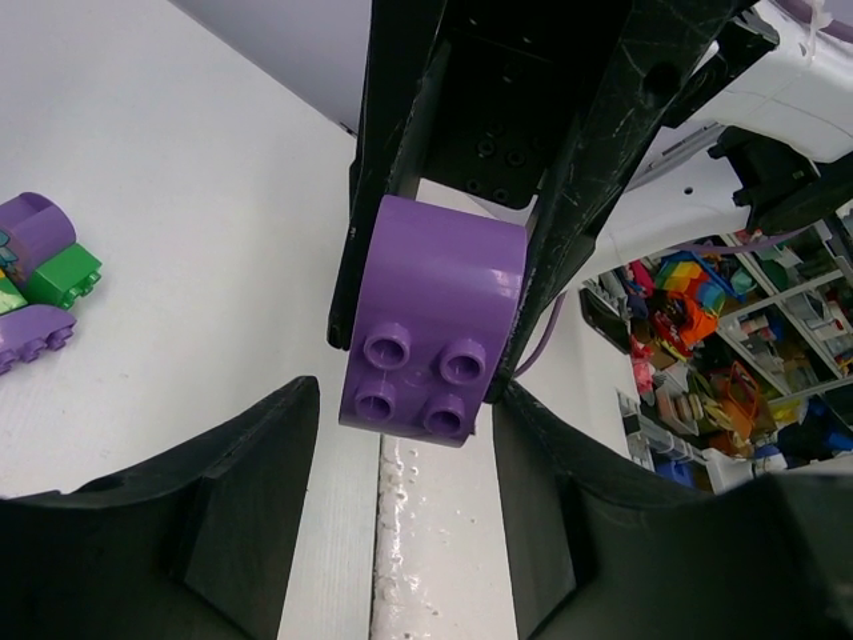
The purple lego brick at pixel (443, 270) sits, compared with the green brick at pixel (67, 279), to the right in the photo.
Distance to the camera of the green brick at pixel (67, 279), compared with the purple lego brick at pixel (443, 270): farther.
